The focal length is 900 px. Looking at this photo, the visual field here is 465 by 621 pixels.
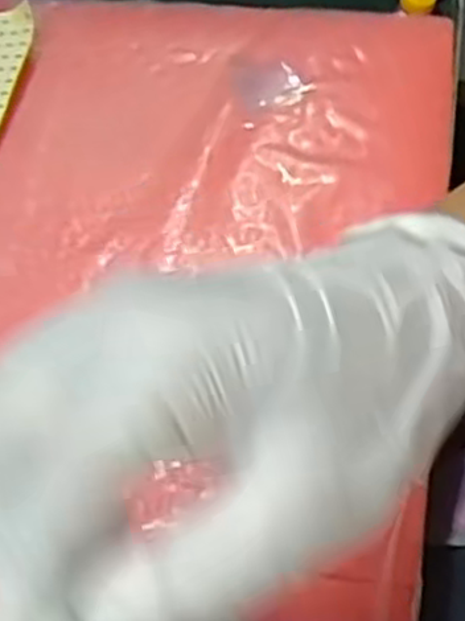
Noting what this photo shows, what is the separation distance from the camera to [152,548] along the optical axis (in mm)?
166

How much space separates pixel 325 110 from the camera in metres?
0.399

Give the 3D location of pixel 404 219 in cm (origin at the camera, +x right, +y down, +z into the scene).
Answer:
(4.2, -2.1, 22.0)

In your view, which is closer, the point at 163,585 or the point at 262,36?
the point at 163,585

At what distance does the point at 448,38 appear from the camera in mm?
425

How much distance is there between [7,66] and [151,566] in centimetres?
29.7

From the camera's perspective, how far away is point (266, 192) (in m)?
0.377

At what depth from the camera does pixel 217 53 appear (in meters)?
0.418

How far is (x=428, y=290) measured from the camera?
196 millimetres

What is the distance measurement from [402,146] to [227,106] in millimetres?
76

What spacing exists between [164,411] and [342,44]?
0.976ft

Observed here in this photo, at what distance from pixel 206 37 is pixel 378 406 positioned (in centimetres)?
28.8

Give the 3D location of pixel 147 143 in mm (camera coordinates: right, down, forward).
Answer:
(-36, -69, 391)

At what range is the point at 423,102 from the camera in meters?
0.404

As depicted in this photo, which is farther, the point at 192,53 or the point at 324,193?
the point at 192,53

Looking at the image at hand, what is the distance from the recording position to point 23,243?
36.3 cm

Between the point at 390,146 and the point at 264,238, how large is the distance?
0.072m

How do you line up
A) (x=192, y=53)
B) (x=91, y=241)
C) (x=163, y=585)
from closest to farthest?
(x=163, y=585) < (x=91, y=241) < (x=192, y=53)

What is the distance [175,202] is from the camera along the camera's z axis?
0.373 m

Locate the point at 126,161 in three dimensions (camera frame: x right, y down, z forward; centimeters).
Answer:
(-4.4, -6.1, 38.6)

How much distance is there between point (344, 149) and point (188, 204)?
7.1cm

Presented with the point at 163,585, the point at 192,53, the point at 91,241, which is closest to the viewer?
the point at 163,585

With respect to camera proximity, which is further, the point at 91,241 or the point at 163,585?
the point at 91,241
